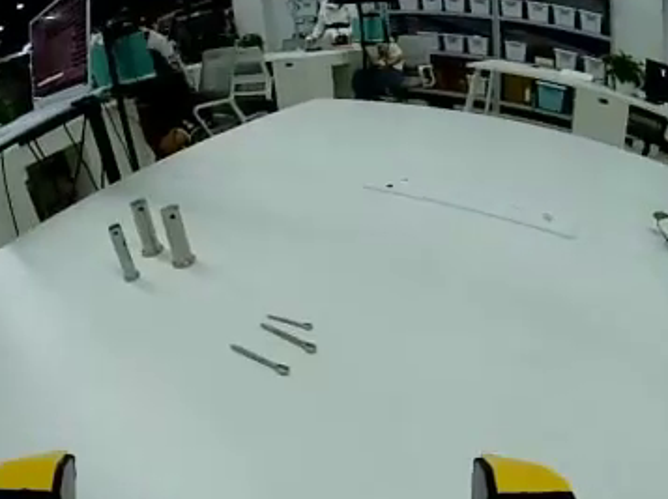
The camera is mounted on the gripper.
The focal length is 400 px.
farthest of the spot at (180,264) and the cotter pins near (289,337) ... the spot at (180,264)
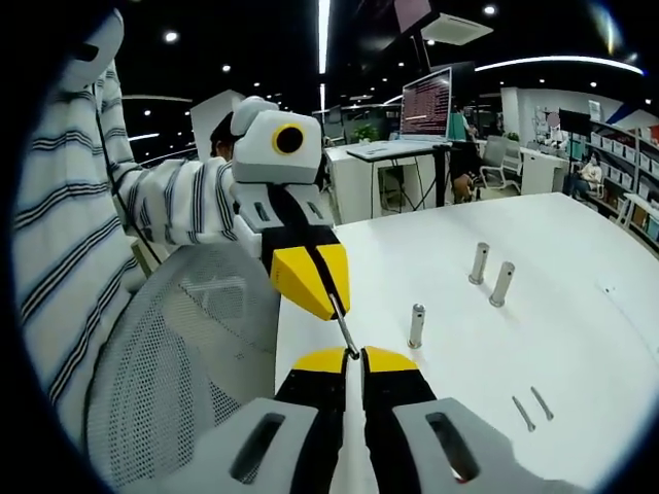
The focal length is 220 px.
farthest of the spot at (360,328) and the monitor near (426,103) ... the monitor near (426,103)
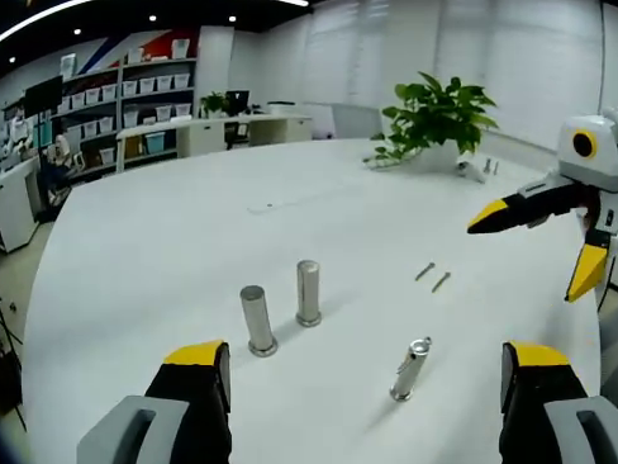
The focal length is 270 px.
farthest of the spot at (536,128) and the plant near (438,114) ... the spot at (536,128)
